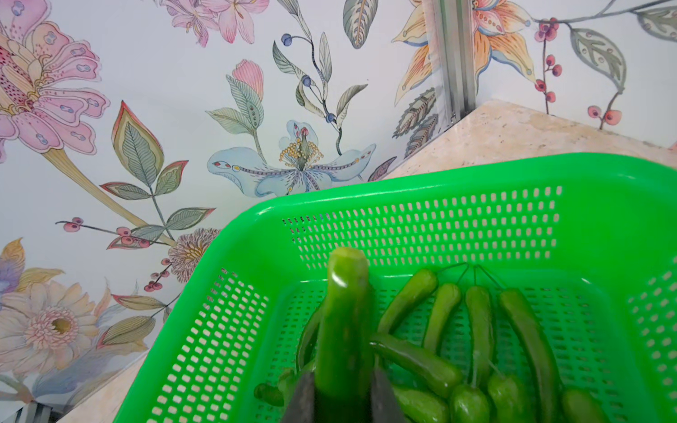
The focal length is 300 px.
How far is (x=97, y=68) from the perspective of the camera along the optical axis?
0.895 feet

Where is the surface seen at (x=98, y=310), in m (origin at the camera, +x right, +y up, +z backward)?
(-0.302, -0.117, -0.379)

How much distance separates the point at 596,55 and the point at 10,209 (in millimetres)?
606

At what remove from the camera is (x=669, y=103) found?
289 mm

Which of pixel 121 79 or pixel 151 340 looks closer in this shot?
pixel 121 79

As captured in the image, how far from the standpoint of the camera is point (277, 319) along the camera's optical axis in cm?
31.6

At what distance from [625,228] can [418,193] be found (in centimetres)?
13.9

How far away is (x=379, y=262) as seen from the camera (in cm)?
29.8

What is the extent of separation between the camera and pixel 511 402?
0.171 meters

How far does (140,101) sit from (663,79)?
49.6cm

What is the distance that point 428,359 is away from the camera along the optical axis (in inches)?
8.26

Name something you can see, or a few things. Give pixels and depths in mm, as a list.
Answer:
- green basket (432, 181): 246 mm

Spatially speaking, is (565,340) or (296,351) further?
(296,351)

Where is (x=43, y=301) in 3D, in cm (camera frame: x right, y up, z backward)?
(-33.7, -9.7, -34.4)

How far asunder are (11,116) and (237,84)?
19.1 centimetres

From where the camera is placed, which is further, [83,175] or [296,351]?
[83,175]

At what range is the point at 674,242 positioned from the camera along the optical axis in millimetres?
179

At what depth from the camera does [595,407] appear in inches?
6.91
